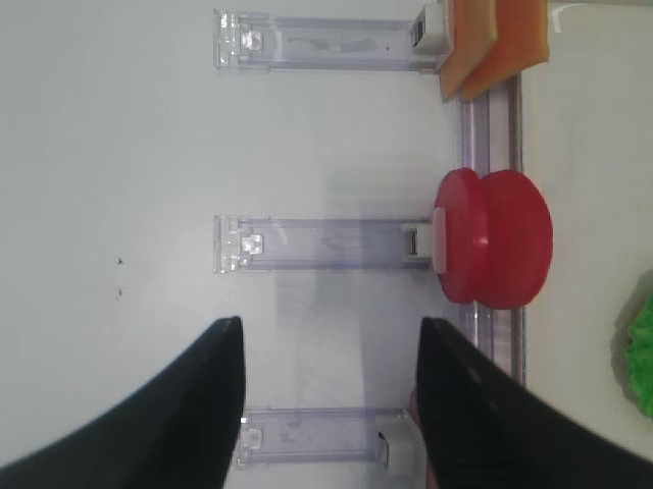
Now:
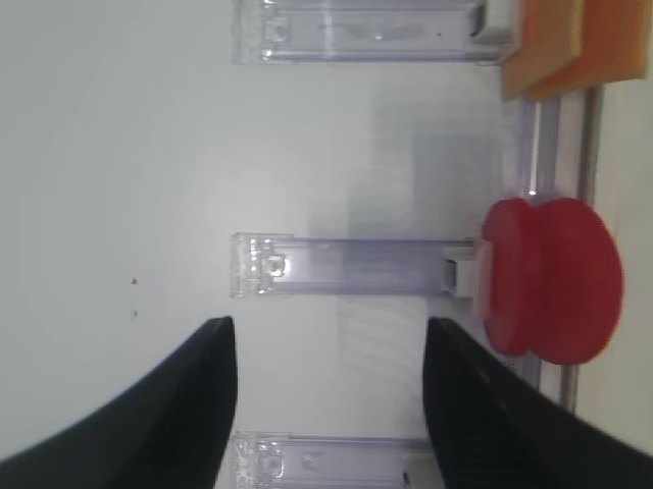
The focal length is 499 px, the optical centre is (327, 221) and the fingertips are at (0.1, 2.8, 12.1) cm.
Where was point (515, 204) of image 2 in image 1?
[464, 172]
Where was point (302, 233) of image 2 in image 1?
[278, 215]
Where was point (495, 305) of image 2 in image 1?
[450, 261]
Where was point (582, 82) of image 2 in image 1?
[503, 72]
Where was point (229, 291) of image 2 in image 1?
[211, 268]
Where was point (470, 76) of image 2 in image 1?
[414, 84]
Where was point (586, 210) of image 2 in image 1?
[521, 177]
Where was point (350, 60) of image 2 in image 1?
[315, 68]
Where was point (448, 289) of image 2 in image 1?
[409, 260]
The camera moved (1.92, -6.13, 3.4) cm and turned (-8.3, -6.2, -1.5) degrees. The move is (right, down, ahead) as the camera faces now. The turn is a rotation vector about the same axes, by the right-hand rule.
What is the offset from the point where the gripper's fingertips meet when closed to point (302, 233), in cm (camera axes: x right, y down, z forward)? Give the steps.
In image 1: (278, 215)
Lens distortion: small
With the camera's turn undone = (278, 215) rotated by (8.3, 6.2, 1.5) degrees = (333, 142)
Shift in y = 142 − 233 = -91 px
Pixels from centre = 142 − 221 = -79 px
Depth = (focal length × move down − pixels from centre × move ahead) ÷ shift = (499 × (-6.13) − (-79) × 3.4) ÷ (-91) = (-3058.87 − (-268.6)) ÷ (-91) = -2790.27 ÷ (-91) = 30.7 cm
Right of the camera = (x − centre x) × depth ÷ focal length = (302 − 327) × 30.7 ÷ 499 = -1.5 cm
Down from the camera = (y − centre y) × depth ÷ focal length = (233 − 221) × 30.7 ÷ 499 = 0.7 cm
From the fingertips = (right, down, depth) − fingertips = (-1.5, 0.7, 30.7) − (0.1, 2.8, 12.1) = (-1.6, -2.1, 18.6) cm
Would closing now pinch that exact spot? no
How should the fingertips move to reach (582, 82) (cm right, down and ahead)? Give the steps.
In image 1: (503, 72)
Lens distortion: small
With the camera's turn undone = (503, 72) rotated by (8.3, 6.2, 1.5) degrees = (584, -14)
Shift in y = -14 − 82 = -96 px
Pixels from centre = -14 − 221 = -235 px
Depth = (focal length × move down − pixels from centre × move ahead) ÷ shift = (499 × (-6.13) − (-235) × 3.4) ÷ (-96) = (-3058.87 − (-799)) ÷ (-96) = -2259.87 ÷ (-96) = 23.5 cm
Right of the camera ≈ 11.8 cm
Down from the camera ≈ -6.5 cm
From the fingertips = (right, down, depth) − fingertips = (11.8, -6.5, 23.5) − (0.1, 2.8, 12.1) = (11.7, -9.3, 11.4) cm
Would closing now pinch that exact spot? no
